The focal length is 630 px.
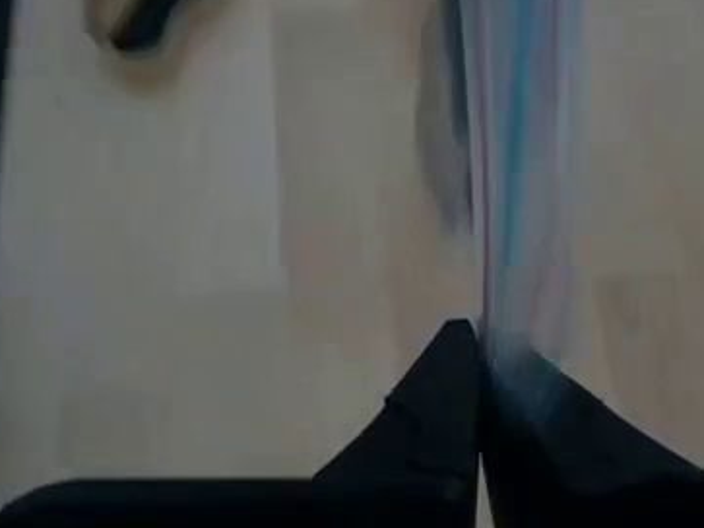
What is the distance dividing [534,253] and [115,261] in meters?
0.17

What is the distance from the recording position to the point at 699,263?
0.26 meters

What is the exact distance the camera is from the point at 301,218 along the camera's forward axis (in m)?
0.27

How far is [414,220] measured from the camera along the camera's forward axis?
0.27m

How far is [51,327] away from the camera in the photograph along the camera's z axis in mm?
258

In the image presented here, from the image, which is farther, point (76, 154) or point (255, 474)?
point (76, 154)

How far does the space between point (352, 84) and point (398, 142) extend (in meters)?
0.04

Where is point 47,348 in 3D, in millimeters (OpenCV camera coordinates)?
(-117, 33, 256)

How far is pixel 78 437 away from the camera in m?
0.24

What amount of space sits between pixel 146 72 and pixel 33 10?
65 mm

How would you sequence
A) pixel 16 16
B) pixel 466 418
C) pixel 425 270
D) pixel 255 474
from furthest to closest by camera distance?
pixel 16 16 → pixel 425 270 → pixel 255 474 → pixel 466 418

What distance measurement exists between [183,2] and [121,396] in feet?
0.56

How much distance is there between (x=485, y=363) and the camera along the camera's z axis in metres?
0.09

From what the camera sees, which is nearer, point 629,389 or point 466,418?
point 466,418

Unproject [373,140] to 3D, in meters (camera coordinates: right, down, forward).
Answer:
(0.010, -0.055, 0.279)

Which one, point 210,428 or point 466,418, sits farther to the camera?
point 210,428

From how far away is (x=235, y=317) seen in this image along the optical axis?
0.844 feet

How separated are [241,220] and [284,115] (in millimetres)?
53

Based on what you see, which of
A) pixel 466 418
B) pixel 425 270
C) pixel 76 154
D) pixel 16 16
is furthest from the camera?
pixel 16 16

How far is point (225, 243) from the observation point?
0.875 ft

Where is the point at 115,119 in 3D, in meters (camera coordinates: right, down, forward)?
(-0.103, -0.064, 0.286)

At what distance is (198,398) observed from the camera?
24.8 cm

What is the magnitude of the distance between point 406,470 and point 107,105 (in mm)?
271
